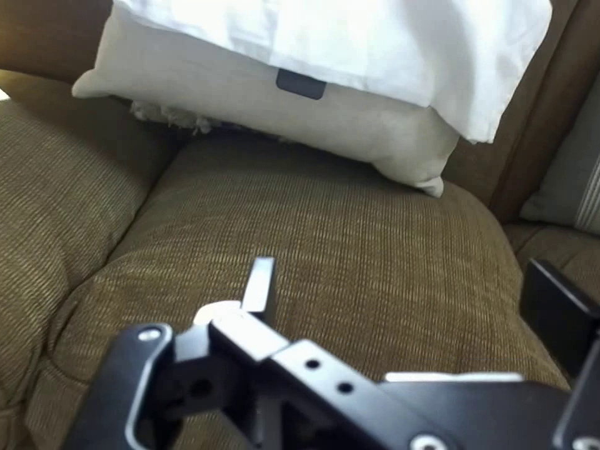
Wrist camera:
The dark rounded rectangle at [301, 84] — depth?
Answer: Approximately 16.8 inches
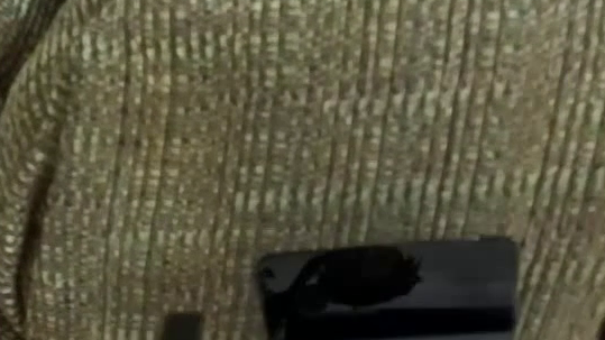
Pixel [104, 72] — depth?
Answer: Approximately 7.0 inches
